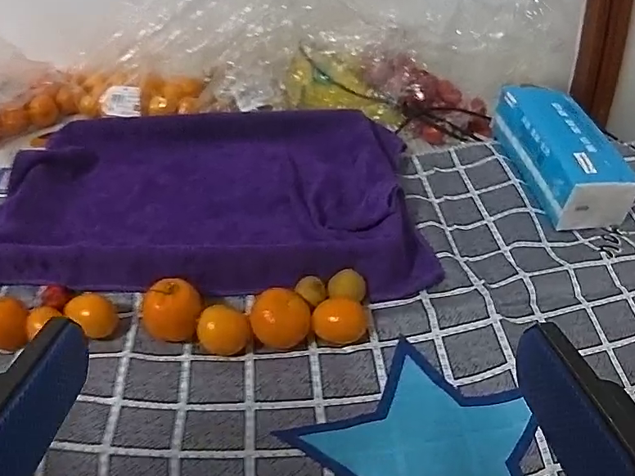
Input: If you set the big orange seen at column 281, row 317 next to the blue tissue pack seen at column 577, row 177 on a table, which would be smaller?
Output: big orange
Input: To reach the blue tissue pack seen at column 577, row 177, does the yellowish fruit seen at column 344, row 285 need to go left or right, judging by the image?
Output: right
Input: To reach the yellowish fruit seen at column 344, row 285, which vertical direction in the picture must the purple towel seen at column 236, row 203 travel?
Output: down
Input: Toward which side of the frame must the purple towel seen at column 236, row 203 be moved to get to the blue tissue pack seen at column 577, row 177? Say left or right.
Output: right
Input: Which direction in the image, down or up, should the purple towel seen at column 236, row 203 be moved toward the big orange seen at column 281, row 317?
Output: down
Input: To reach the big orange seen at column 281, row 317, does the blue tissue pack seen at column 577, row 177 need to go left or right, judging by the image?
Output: left
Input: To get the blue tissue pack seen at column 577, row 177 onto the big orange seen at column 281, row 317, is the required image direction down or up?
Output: down
